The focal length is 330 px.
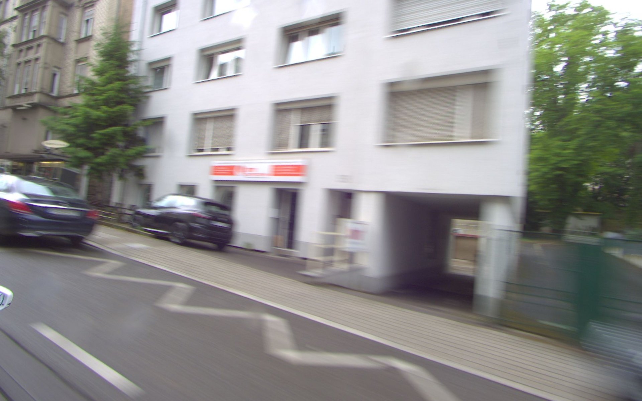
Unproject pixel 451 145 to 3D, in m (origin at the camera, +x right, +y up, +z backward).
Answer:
(3.49, 1.65, -8.90)

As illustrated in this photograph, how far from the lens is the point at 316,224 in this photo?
1130 centimetres

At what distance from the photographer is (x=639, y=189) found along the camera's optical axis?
32.4 meters

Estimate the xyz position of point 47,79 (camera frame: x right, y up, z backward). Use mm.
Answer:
(-17028, 7756, -20461)

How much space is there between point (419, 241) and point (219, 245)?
8106 millimetres

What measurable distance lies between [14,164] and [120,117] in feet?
36.6

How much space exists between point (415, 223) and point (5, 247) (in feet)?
39.6

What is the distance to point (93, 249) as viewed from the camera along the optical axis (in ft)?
25.9

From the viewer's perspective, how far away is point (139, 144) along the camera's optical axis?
16.7 m

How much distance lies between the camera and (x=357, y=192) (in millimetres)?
11709

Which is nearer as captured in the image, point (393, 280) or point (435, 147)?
point (435, 147)

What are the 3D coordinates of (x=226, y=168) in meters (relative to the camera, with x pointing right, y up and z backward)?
(-3.89, 1.59, -13.41)

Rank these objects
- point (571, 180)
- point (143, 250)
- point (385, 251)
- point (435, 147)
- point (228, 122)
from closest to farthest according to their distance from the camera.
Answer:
1. point (143, 250)
2. point (435, 147)
3. point (385, 251)
4. point (228, 122)
5. point (571, 180)

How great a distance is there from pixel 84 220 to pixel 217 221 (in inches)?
139

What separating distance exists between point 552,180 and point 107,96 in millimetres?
33493

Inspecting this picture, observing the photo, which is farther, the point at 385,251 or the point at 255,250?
the point at 255,250

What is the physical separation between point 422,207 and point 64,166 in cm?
1869

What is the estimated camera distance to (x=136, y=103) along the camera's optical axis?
54.4 ft

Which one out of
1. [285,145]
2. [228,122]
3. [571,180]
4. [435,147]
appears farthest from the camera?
[571,180]

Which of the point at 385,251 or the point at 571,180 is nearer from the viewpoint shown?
the point at 385,251

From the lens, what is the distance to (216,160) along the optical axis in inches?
541

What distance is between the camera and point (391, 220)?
10916 millimetres

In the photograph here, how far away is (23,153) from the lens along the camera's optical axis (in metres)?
20.4
